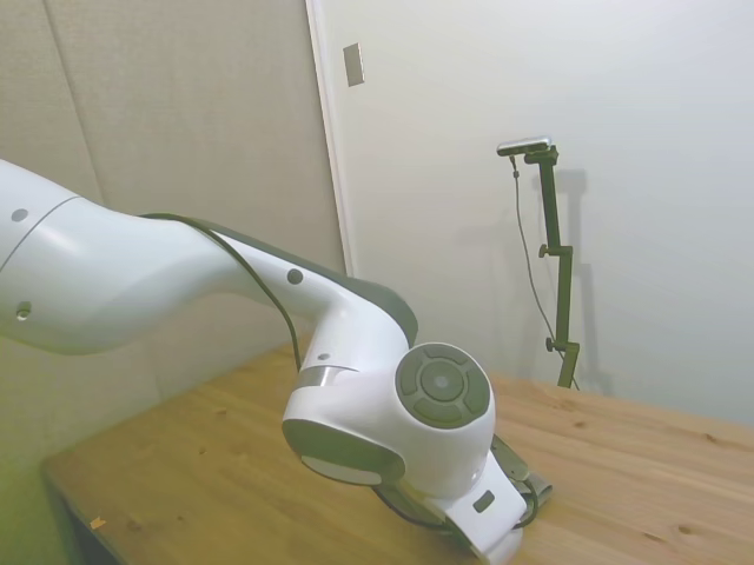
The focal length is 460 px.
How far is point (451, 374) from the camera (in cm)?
34.3
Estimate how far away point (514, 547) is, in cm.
44.6
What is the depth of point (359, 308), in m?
0.427
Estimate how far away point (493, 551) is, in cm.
42.4
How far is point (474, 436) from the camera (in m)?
0.335
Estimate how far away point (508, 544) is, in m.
0.432
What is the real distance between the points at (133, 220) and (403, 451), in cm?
26.9
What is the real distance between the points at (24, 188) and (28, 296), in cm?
7.2
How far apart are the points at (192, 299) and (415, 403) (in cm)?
19.8
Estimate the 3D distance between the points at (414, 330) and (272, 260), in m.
0.153
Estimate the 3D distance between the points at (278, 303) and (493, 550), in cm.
30.3
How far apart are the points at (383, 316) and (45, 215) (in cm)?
26.6
